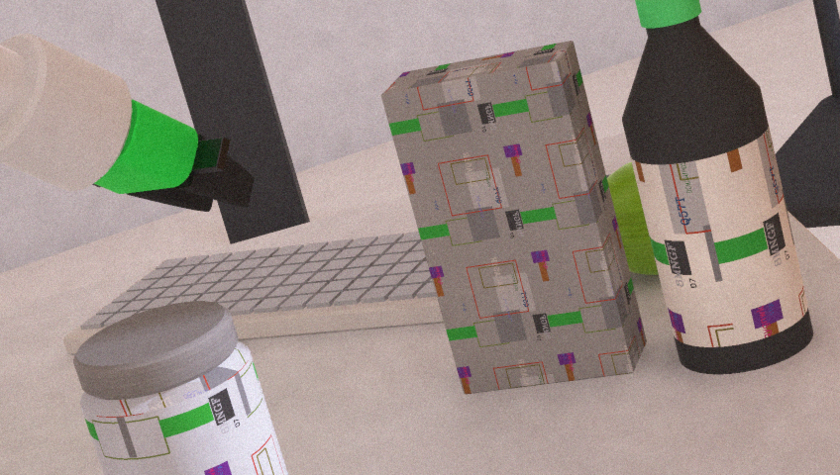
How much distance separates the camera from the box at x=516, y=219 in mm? Around 997 mm.
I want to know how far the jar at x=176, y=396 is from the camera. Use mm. Around 780 mm.
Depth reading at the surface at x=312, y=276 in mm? Around 1252 mm.
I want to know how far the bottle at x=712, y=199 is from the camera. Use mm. Around 948 mm.
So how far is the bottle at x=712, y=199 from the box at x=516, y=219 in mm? Around 104 mm.
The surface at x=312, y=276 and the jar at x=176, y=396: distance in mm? Around 474 mm.
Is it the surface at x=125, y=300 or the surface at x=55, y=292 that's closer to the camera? The surface at x=125, y=300.
